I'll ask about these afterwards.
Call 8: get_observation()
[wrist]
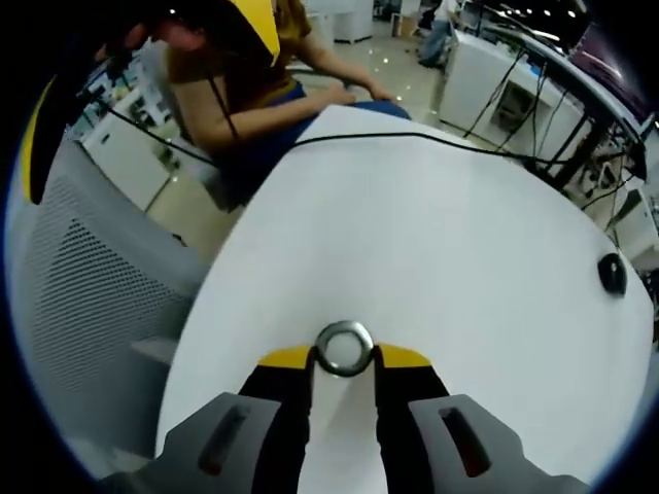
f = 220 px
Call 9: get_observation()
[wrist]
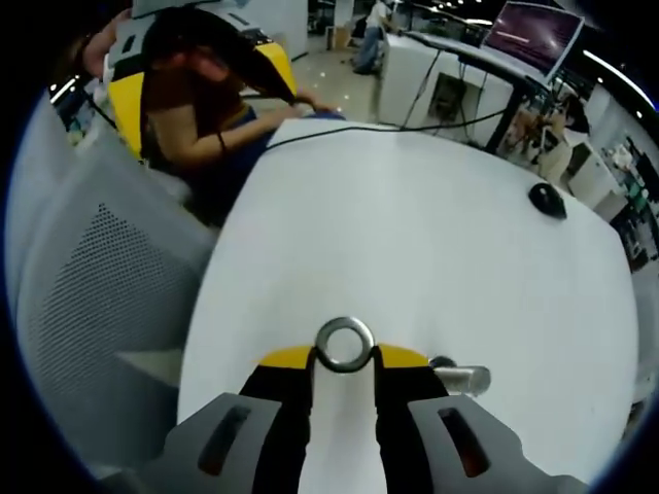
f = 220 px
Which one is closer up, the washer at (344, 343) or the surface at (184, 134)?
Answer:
The washer at (344, 343).
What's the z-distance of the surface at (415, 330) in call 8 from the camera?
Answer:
0.125 m.
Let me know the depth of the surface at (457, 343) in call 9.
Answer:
0.156 m.
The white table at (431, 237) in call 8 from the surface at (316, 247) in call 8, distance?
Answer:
0.085 m.
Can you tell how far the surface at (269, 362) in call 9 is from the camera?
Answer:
0.082 m.
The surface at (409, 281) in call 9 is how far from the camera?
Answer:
0.183 m.
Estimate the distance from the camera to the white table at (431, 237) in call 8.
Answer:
0.152 m.
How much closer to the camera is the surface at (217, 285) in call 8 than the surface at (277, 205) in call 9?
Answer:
0.077 m.
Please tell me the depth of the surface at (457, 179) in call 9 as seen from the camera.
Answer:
0.252 m.
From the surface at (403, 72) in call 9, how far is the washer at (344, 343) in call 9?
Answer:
1.988 m.
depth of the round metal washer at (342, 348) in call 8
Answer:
0.124 m.
